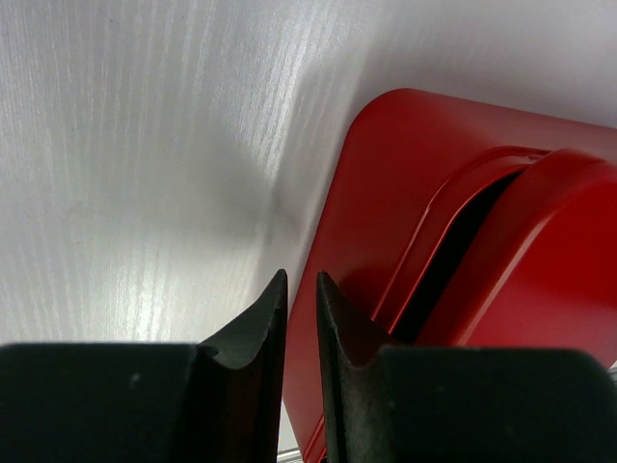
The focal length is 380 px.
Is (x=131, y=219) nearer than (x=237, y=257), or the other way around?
(x=131, y=219)

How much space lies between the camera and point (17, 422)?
30 millimetres

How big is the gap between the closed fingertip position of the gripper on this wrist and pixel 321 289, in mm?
29

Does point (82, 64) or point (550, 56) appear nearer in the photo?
point (82, 64)

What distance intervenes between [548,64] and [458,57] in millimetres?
48

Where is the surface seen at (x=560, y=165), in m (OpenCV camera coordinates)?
(0.064, -0.017, 0.095)

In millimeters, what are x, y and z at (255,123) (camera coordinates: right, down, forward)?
(-18, -37, 128)

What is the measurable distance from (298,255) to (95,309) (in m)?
0.09

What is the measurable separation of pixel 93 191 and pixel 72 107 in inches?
1.08

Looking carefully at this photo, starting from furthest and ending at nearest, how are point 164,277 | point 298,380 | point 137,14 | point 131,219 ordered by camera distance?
point 298,380 > point 164,277 > point 131,219 > point 137,14

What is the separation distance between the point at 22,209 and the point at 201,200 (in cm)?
5.5

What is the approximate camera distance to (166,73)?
109mm

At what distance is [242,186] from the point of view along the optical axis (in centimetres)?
14.1

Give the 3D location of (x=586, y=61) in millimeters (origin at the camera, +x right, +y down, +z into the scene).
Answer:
(122, -76, 164)

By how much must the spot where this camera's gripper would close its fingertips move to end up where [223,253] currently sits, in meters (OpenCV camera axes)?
(-0.032, -0.010, 0.006)

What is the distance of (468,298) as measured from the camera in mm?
106

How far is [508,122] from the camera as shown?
0.427ft

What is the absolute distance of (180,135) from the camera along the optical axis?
0.12 m

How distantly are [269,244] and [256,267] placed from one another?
13 millimetres

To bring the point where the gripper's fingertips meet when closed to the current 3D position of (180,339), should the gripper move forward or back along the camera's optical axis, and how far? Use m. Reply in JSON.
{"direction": "forward", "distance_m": 0.028}

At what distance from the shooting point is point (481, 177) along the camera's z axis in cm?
9.6

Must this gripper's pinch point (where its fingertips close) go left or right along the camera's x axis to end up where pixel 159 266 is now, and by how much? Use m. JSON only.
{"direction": "left", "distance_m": 0.056}

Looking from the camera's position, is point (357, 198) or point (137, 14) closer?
point (137, 14)

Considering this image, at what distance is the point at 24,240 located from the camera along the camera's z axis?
0.12 m

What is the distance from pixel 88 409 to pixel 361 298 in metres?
0.10

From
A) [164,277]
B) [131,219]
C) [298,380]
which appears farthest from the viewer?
[298,380]

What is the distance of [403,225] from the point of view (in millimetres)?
109
